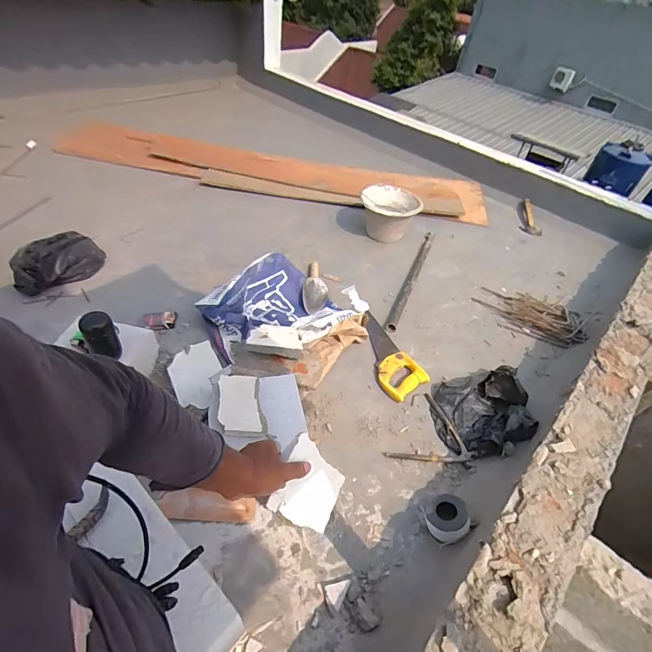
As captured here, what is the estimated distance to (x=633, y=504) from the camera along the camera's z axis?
6.838 feet

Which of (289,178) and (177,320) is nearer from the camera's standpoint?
(177,320)

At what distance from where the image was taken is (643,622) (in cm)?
78.1

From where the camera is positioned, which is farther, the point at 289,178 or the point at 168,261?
the point at 289,178

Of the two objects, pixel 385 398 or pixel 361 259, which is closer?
pixel 385 398

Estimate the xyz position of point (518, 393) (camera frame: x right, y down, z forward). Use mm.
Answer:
(521, 182, 1029)

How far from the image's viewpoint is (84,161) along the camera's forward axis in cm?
178.1

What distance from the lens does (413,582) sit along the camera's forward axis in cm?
72.7

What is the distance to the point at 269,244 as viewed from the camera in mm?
1557

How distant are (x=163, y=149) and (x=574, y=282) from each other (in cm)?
203.1

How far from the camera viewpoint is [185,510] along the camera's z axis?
0.792 meters

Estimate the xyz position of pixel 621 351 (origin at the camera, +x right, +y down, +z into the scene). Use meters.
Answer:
(0.796, 0.069, 1.024)

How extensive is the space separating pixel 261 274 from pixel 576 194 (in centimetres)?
156.5

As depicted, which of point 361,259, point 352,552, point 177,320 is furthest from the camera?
point 361,259

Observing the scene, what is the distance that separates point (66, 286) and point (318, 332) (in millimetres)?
814

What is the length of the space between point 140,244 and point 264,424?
3.186ft

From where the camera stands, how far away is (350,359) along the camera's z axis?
3.697ft

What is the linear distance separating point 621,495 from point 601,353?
1696 millimetres

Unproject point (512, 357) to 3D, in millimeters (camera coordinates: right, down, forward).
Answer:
(586, 100, 1195)

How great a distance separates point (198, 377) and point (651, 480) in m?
2.424

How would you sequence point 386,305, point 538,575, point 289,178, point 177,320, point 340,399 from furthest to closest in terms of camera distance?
1. point 289,178
2. point 386,305
3. point 177,320
4. point 340,399
5. point 538,575

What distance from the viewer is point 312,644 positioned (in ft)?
2.172

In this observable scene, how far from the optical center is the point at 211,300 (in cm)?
109.6
